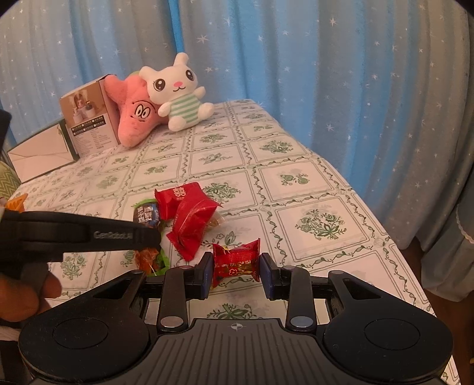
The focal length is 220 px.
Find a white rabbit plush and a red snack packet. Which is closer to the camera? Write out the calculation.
White rabbit plush: at (171, 88), depth ≈ 42.0 cm
Red snack packet: at (195, 211), depth ≈ 20.6 cm
Comparison: 20.6 < 42.0
Answer: red snack packet
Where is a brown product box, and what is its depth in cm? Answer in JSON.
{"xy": [91, 115], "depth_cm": 43.2}
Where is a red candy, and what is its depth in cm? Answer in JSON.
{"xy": [170, 198], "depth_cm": 24.8}
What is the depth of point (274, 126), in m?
0.42
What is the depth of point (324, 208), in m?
0.24
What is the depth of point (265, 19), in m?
0.50
